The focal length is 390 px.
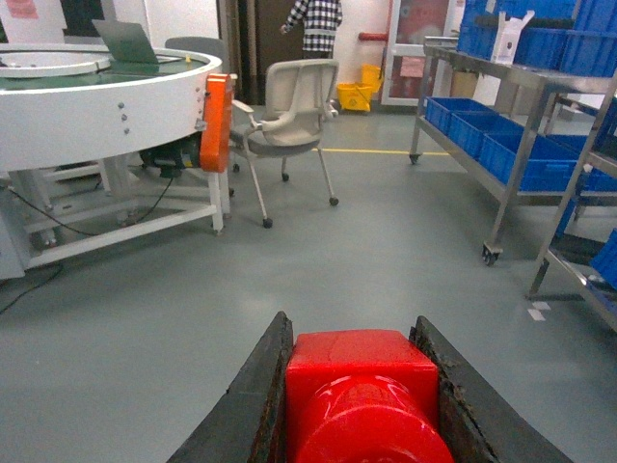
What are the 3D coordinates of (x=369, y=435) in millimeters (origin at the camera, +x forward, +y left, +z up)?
(63, -9, -32)

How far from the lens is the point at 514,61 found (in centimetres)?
207.5

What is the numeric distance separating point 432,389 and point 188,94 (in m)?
1.725

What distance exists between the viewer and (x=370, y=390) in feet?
0.239

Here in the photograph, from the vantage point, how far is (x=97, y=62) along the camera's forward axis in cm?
181.7

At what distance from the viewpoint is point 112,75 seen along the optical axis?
173.7 cm

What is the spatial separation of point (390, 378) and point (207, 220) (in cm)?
226.1

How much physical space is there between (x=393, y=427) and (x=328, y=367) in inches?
0.74

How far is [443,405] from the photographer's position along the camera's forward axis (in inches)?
2.97

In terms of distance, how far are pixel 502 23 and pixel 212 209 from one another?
5.790ft

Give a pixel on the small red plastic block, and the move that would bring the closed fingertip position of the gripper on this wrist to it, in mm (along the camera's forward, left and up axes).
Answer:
(361, 394), offset (-30, 0, -5)

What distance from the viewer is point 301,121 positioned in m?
2.067

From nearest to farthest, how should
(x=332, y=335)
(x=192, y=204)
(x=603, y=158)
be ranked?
(x=332, y=335) < (x=603, y=158) < (x=192, y=204)

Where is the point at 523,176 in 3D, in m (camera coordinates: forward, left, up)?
(1.748, -0.963, 0.299)

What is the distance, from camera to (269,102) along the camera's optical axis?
191.4 cm

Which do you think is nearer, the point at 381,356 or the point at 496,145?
the point at 381,356

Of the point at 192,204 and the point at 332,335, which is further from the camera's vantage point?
the point at 192,204

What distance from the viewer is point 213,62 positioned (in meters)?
1.961
